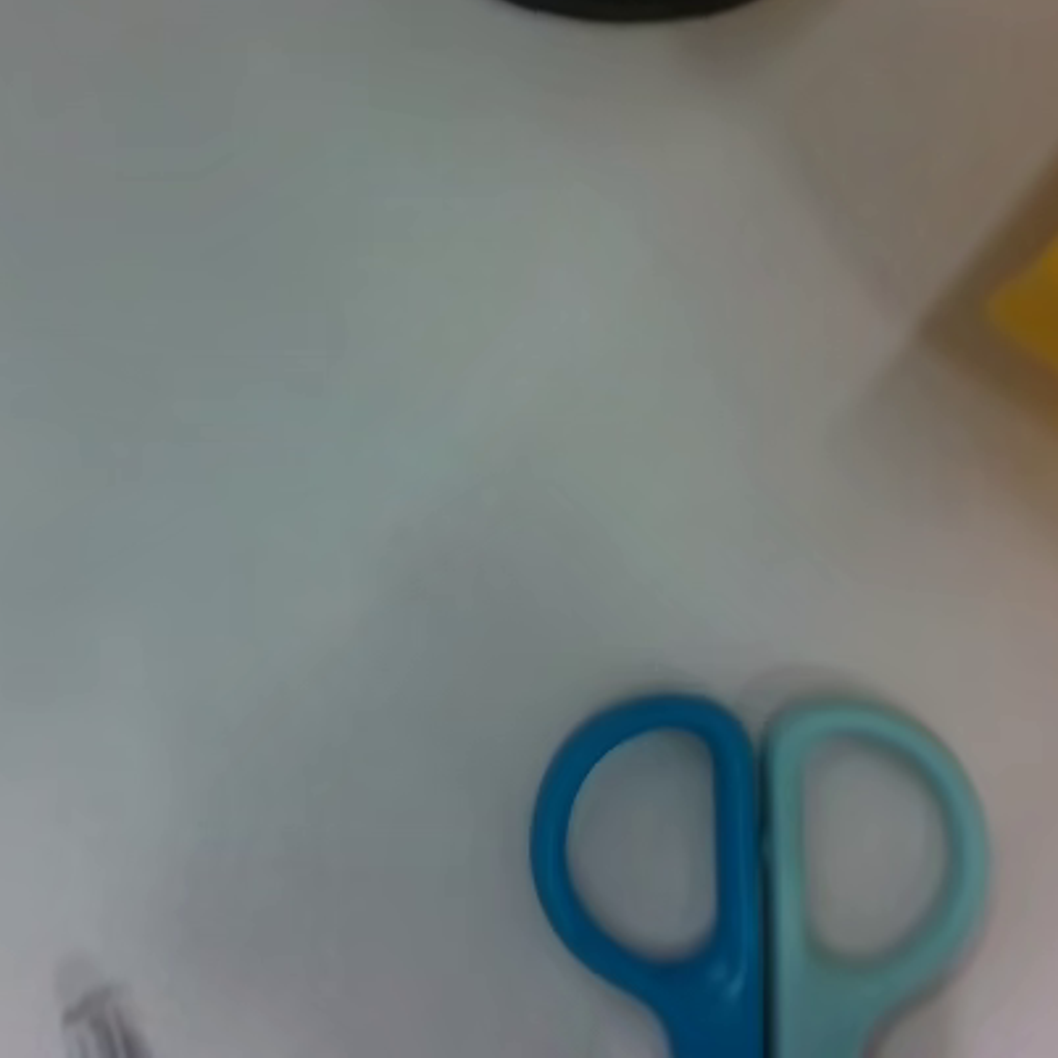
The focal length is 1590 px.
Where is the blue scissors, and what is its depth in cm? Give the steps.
Pixel: (764, 954)
Edges: (532, 876), (988, 876)
Span in the image = 988 - 532 = 456 px
Actual span ~ 5.2 cm
Depth = focal length * actual span / span in the image = 1590 * 5.2 / 456 = 18.1 cm
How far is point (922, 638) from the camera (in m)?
0.191
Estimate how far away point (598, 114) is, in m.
0.202
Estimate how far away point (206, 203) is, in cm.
20.1
